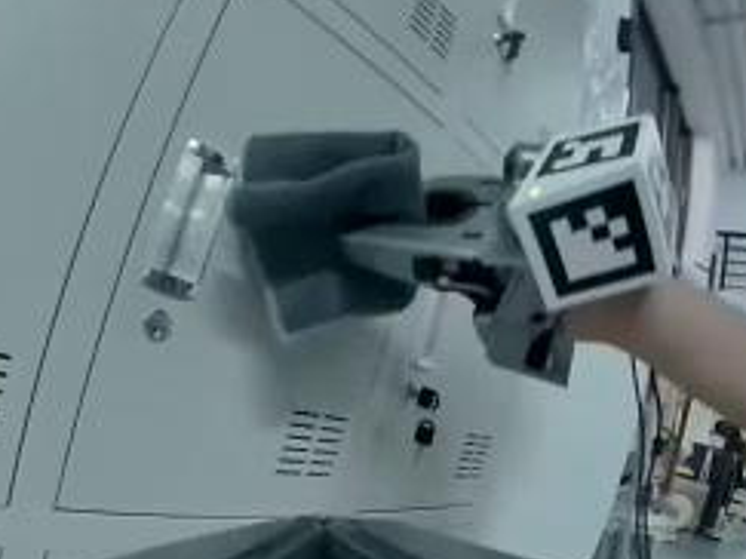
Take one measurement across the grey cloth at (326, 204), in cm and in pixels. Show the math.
Real size ≈ 12.6 cm
Edge pixels: (326, 133), (326, 324)
Size in the image = 324 - 133 = 191 px
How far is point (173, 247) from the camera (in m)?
0.31
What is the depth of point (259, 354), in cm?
36.5
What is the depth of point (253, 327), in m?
0.36
